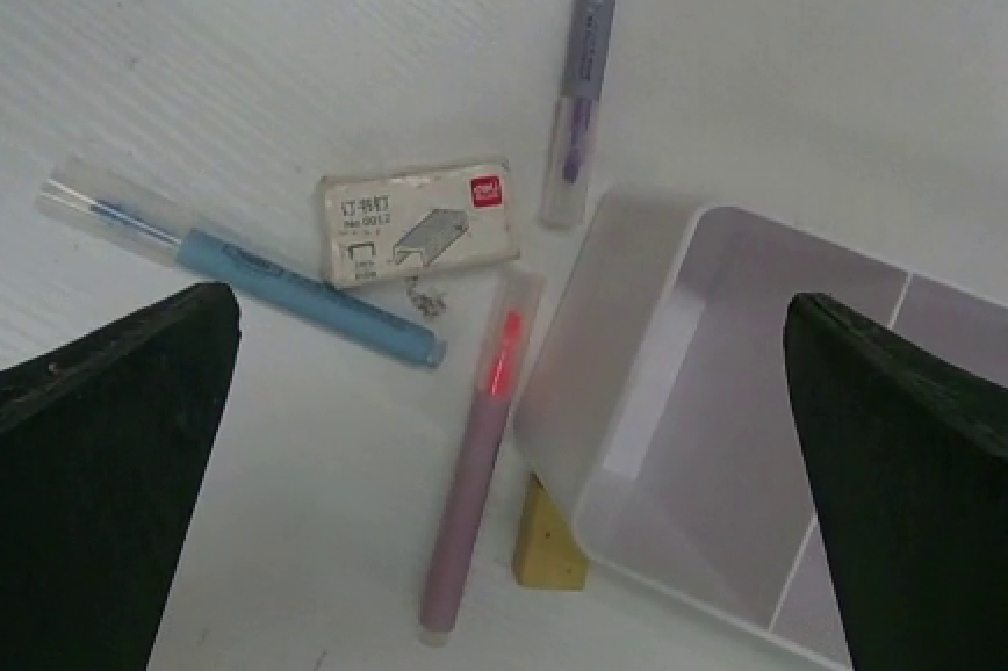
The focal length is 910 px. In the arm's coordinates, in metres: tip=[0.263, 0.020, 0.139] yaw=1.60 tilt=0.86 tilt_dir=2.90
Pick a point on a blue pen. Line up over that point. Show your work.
Blue pen: pixel (80, 193)
Going straight down, the gripper lands at: (404, 239)
Error right in the image ≈ -0.086 m
Error up in the image ≈ 0.013 m
Image right, in the arm's axes = (cos(yaw), sin(yaw)) = (cos(1.60), sin(1.60)) = (-0.029, 1.000)
Image up, in the arm's axes = (-sin(yaw), cos(yaw)) = (-1.000, -0.029)
Move = error right × image right + error up × image up = -0.086 × (-0.029, 1.000) + 0.013 × (-1.000, -0.029) = (-0.011, -0.086) m
Goal = tip + move = (0.263, 0.020) + (-0.011, -0.086) = (0.252, -0.066) m
Distance to move = √((-0.011)² + (-0.086)²) = 0.087 m
Lined up already (within 0.02 m)? 0.087 ≥ 0.02, so no
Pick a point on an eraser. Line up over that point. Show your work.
Eraser: pixel (412, 221)
Going straight down, the gripper lands at: (404, 239)
Error right in the image ≈ 0.002 m
Error up in the image ≈ 0.005 m
Image right, in the arm's axes = (cos(yaw), sin(yaw)) = (cos(1.60), sin(1.60)) = (-0.029, 1.000)
Image up, in the arm's axes = (-sin(yaw), cos(yaw)) = (-1.000, -0.029)
Move = error right × image right + error up × image up = 0.002 × (-0.029, 1.000) + 0.005 × (-1.000, -0.029) = (-0.005, 0.002) m
Goal = tip + move = (0.263, 0.020) + (-0.005, 0.002) = (0.258, 0.022) m
Distance to move = √((-0.005)² + 0.002²) = 0.005 m
Lined up already (within 0.02 m)? 0.005 < 0.02, so yes
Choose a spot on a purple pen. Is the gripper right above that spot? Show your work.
Purple pen: pixel (565, 189)
Going straight down, the gripper lands at: (404, 239)
Error right in the image ≈ 0.051 m
Error up in the image ≈ 0.014 m
Image right, in the arm's axes = (cos(yaw), sin(yaw)) = (cos(1.60), sin(1.60)) = (-0.029, 1.000)
Image up, in the arm's axes = (-sin(yaw), cos(yaw)) = (-1.000, -0.029)
Move = error right × image right + error up × image up = 0.051 × (-0.029, 1.000) + 0.014 × (-1.000, -0.029) = (-0.015, 0.051) m
Goal = tip + move = (0.263, 0.020) + (-0.015, 0.051) = (0.248, 0.071) m
Distance to move = √((-0.015)² + 0.051²) = 0.053 m
Lined up (within 0.02 m)? 0.053 ≥ 0.02, so no
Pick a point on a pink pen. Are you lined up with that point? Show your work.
Pink pen: pixel (509, 328)
Going straight down, the gripper lands at: (404, 239)
Error right in the image ≈ 0.034 m
Error up in the image ≈ -0.029 m
Image right, in the arm's axes = (cos(yaw), sin(yaw)) = (cos(1.60), sin(1.60)) = (-0.029, 1.000)
Image up, in the arm's axes = (-sin(yaw), cos(yaw)) = (-1.000, -0.029)
Move = error right × image right + error up × image up = 0.034 × (-0.029, 1.000) + (-0.029) × (-1.000, -0.029) = (0.028, 0.035) m
Goal = tip + move = (0.263, 0.020) + (0.028, 0.035) = (0.291, 0.055) m
Distance to move = √(0.028² + 0.035²) = 0.045 m
Lined up (within 0.02 m)? 0.045 ≥ 0.02, so no
